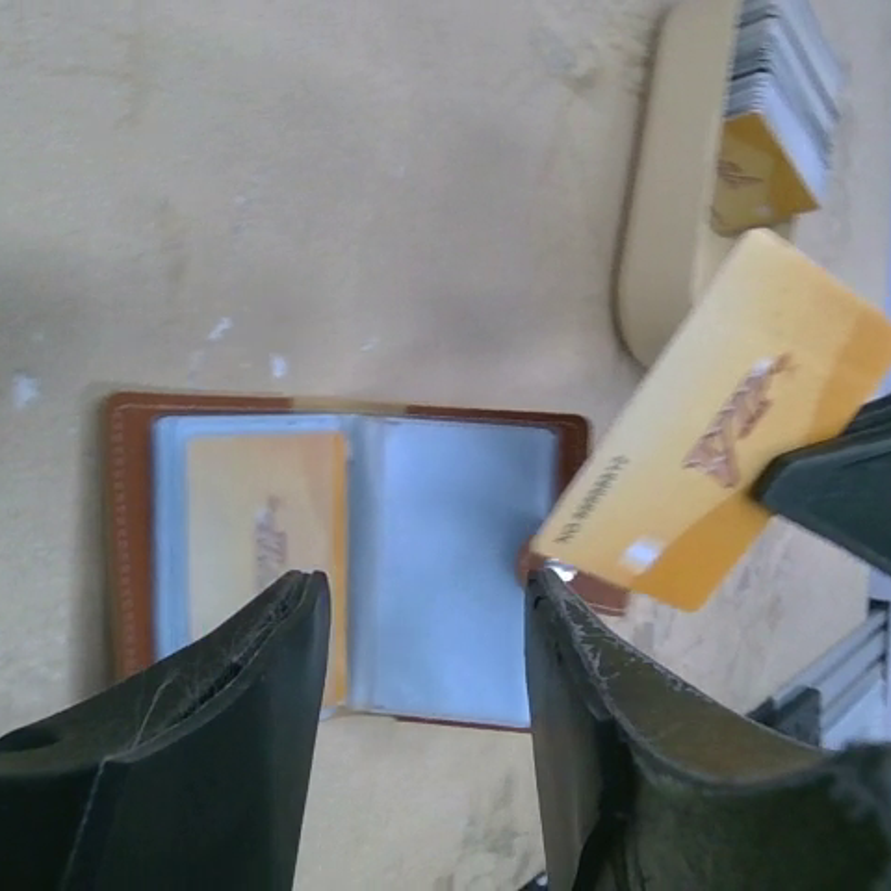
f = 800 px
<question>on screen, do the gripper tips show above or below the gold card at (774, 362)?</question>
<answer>The gripper tips appear below the gold card at (774, 362) in the image.</answer>
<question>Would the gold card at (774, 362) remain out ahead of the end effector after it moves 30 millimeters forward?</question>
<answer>Yes</answer>
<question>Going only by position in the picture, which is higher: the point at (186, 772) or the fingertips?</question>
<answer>In the picture, the fingertips appear higher than the point at (186, 772).</answer>
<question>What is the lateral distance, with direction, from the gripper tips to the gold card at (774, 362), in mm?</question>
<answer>75 millimeters right or so.</answer>
